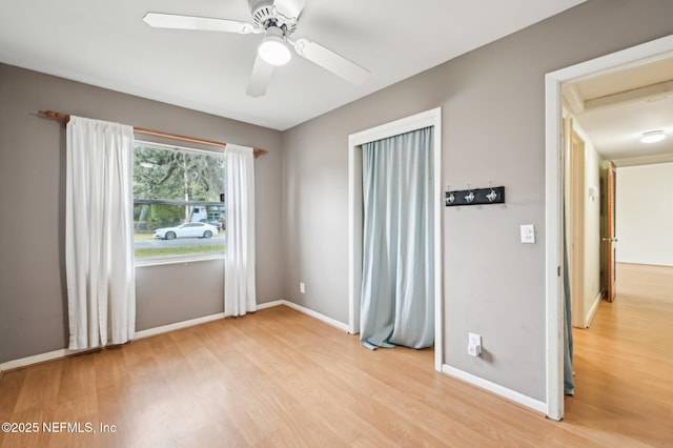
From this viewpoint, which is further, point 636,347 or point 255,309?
point 255,309

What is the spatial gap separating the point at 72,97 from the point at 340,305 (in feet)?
11.0

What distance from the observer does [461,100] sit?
7.38 feet

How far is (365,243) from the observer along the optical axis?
3.08 metres

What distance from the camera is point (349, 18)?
1.84 m

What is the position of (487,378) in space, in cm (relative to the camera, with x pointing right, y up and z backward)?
(111, -114, -210)

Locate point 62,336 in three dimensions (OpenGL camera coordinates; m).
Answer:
(-2.50, -1.02, -2.61)

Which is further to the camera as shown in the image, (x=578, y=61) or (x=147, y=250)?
(x=147, y=250)

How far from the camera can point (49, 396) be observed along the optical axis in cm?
204

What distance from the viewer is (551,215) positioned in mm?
1792

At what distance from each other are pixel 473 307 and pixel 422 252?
0.70m

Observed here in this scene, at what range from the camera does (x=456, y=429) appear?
5.64ft

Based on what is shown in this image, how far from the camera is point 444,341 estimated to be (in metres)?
2.36

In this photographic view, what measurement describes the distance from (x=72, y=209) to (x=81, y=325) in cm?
105

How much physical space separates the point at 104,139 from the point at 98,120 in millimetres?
185

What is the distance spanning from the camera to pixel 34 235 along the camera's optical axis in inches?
97.7

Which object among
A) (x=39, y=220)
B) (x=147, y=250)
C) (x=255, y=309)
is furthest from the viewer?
(x=255, y=309)

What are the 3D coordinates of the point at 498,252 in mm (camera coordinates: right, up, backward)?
(1167, -208, -2051)

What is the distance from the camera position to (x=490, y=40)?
2.05 metres

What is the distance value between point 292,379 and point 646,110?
4.43m

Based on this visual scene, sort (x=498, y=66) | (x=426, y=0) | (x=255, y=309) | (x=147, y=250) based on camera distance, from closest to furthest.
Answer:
(x=426, y=0), (x=498, y=66), (x=147, y=250), (x=255, y=309)

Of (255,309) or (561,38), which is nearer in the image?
(561,38)

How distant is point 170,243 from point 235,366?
1.70 meters
